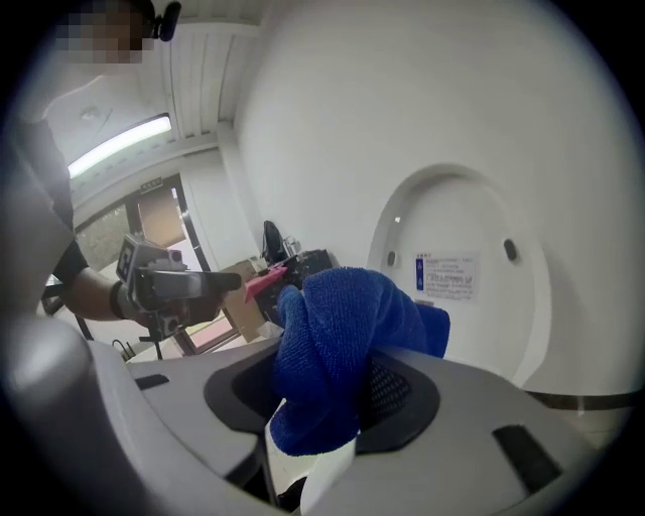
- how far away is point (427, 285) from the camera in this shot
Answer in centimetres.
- around 31.6cm
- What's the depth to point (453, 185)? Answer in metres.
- around 0.228m
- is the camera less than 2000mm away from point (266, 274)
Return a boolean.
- true
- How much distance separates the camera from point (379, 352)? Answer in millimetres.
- around 76mm
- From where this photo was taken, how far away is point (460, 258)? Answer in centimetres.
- around 24.7cm
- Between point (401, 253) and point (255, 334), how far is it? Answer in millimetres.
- around 2224mm
